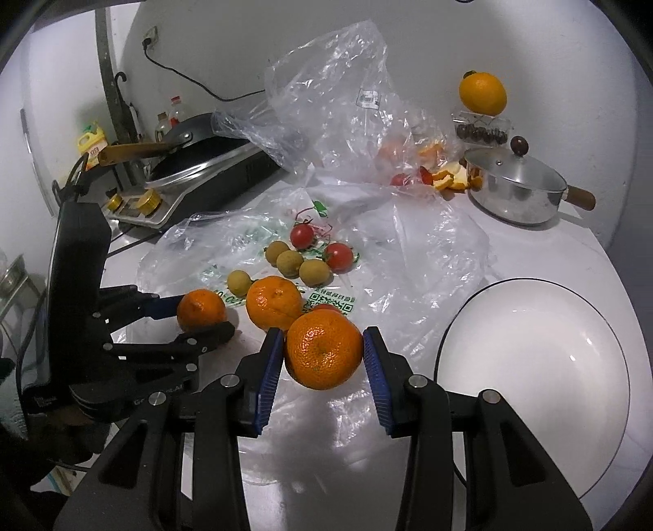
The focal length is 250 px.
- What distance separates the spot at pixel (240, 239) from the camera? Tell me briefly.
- Its depth is about 30.0 cm.
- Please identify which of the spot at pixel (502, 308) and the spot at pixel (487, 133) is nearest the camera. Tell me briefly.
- That's the spot at pixel (502, 308).
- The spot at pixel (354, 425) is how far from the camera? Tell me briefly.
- 13.0 cm or so.
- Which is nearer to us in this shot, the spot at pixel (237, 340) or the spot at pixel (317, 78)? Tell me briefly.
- The spot at pixel (237, 340) is nearer.
